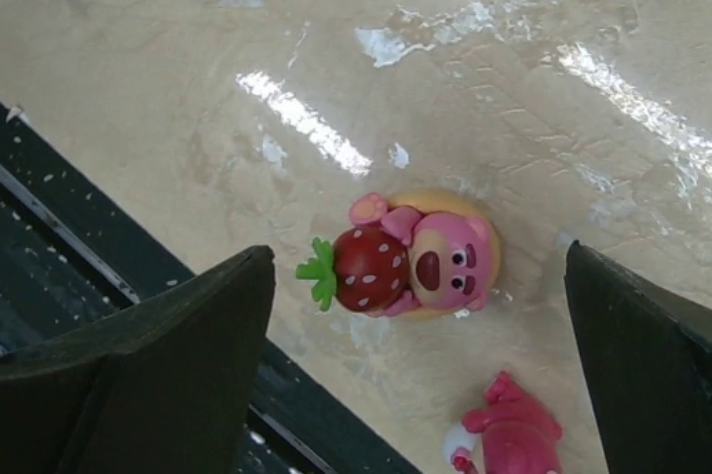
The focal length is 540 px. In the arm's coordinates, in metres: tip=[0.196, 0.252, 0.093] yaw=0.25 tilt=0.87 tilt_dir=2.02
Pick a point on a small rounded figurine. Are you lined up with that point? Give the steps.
Small rounded figurine: pixel (419, 255)
Going straight down, the gripper lands at: (450, 234)
Offset right in the image ≈ -0.010 m
Offset up in the image ≈ -0.008 m
Image right, in the arm's axes = (cos(yaw), sin(yaw)) = (cos(0.25), sin(0.25)) = (0.969, 0.247)
Image up, in the arm's axes = (-sin(yaw), cos(yaw)) = (-0.247, 0.969)
Move = offset right * image right + offset up * image up = -0.010 * (0.969, 0.247) + (-0.008) * (-0.247, 0.969) = (-0.008, -0.010) m
Target = tip + move = (0.196, 0.252) + (-0.008, -0.010) = (0.188, 0.242) m
Length of the move = sqrt((-0.008)^2 + (-0.010)^2) = 0.013 m
Lined up (within 0.02 m)? 0.013 < 0.02, so yes
